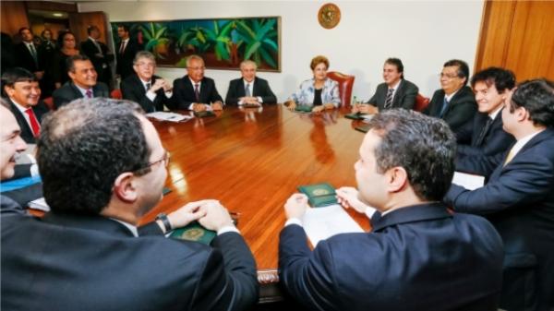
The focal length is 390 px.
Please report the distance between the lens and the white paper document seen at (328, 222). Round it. Approx. 1.6 metres
